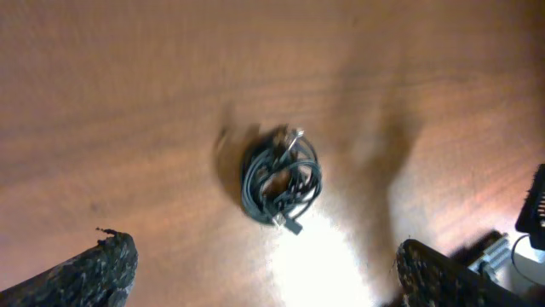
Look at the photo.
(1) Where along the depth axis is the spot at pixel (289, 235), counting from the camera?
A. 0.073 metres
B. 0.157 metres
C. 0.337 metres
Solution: C. 0.337 metres
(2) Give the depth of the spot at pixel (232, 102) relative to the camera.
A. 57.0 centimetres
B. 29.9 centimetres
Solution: B. 29.9 centimetres
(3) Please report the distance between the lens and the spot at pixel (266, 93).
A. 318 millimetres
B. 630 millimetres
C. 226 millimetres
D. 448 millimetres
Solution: A. 318 millimetres
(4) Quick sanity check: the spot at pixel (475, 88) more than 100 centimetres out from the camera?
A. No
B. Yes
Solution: A. No
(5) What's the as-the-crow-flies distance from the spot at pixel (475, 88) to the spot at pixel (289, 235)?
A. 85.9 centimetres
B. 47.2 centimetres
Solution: B. 47.2 centimetres
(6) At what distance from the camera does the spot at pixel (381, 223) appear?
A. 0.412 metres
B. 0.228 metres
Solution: A. 0.412 metres
